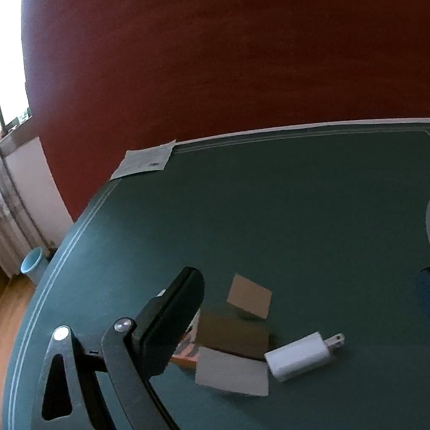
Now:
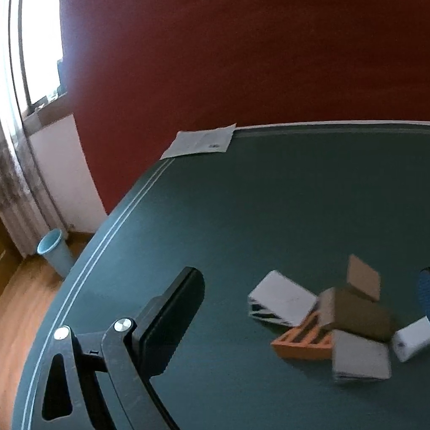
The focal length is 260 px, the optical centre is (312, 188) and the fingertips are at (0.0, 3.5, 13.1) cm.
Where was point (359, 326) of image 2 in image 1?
[226, 344]
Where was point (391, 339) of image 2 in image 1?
[266, 358]
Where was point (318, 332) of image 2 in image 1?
[192, 348]
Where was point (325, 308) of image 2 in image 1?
[194, 327]
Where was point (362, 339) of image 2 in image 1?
[233, 357]
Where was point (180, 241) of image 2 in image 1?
[118, 260]
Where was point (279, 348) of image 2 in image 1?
[174, 360]
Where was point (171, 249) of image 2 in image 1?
[110, 268]
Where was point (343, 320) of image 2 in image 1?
[206, 338]
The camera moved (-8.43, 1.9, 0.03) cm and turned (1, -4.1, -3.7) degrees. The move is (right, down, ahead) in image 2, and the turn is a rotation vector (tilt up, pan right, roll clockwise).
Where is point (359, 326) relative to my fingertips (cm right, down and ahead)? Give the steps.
In image 1: (226, 344)
Lens distortion: too large to triangulate
Depth by eye ≈ 14.8 cm
Right of the camera ≈ 3.0 cm
Down from the camera ≈ 8.9 cm
From the fingertips = (right, down, depth) - fingertips = (3.0, 8.9, 14.8) - (0.0, 3.5, 13.1) = (3.0, 5.4, 1.7) cm
Is that point where the fingertips would close? no
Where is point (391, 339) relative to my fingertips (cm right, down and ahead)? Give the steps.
In image 1: (266, 358)
Lens distortion: too large to triangulate
Depth by eye ≈ 15.5 cm
Right of the camera ≈ 5.6 cm
Down from the camera ≈ 10.7 cm
From the fingertips = (right, down, depth) - fingertips = (5.6, 10.7, 15.5) - (0.0, 3.5, 13.1) = (5.6, 7.2, 2.4) cm
Is that point where the fingertips would close? no
